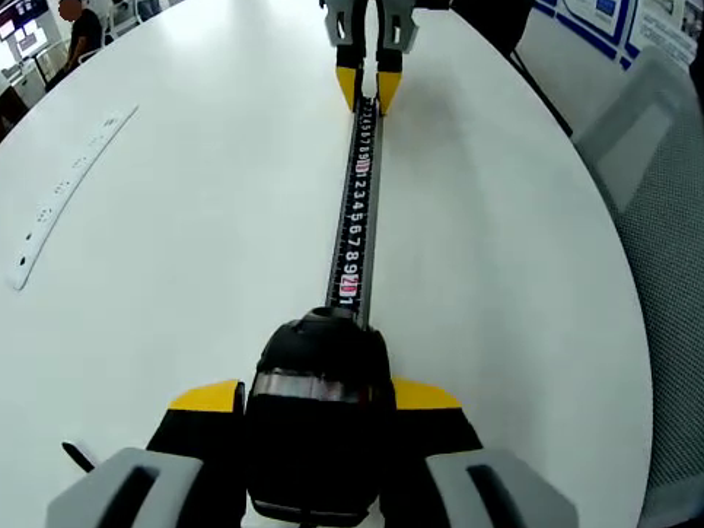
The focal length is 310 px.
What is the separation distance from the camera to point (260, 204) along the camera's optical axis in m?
0.22

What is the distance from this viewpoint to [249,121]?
0.28 meters

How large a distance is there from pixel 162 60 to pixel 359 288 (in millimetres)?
609

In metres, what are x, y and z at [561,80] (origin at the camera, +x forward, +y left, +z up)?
(1.546, -1.577, 1.277)

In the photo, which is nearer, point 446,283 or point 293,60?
point 446,283

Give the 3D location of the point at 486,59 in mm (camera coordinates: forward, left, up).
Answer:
(399, -237, 339)

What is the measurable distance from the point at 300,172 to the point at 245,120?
11.0cm

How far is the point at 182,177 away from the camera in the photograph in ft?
0.78

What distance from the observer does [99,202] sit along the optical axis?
0.22 meters

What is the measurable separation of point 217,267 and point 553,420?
240 millimetres

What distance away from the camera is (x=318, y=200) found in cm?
22.2

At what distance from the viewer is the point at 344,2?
0.20m

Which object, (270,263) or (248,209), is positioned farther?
(248,209)

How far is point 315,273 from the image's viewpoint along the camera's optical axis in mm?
191

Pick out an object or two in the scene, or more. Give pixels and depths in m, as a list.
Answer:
- black tape measure case (317, 439): 0.077 m

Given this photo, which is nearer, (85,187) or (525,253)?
(525,253)

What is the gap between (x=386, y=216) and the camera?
0.21 metres

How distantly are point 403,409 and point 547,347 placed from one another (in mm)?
136
